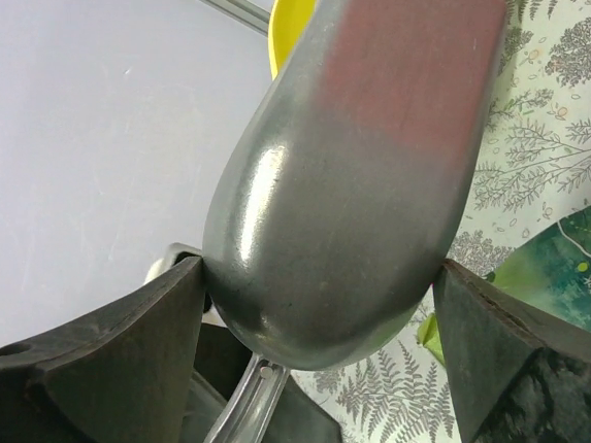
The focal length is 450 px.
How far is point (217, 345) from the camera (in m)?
0.297
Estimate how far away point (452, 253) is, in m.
0.404
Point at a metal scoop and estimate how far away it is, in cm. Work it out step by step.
Position in the image: (346, 169)
Opposite edges: (226, 167), (439, 268)
Size in the image = √((439 − 226)² + (268 − 167)²) = 236 px
Physical size ≈ 6.8 cm
Distance = focal length × physical size ÷ size in the image = 450 × 6.8 ÷ 236 = 13.0 cm
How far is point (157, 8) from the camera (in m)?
0.749
